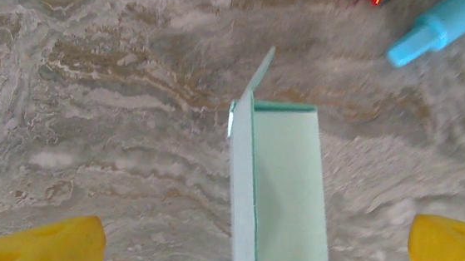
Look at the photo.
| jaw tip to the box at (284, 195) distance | 5.7 cm |
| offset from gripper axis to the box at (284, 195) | right: 1.3 cm and down: 2.6 cm |
